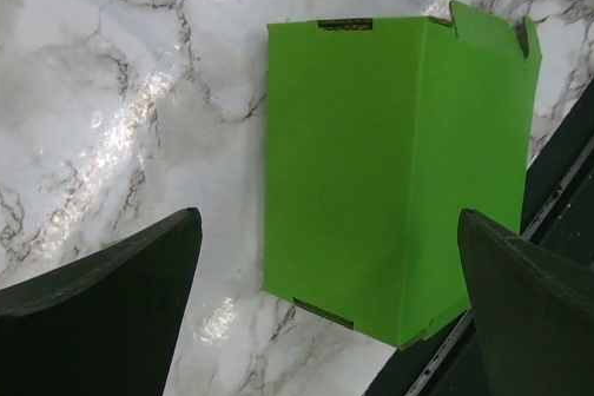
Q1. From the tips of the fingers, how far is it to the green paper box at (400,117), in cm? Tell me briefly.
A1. Approximately 4.7 centimetres.

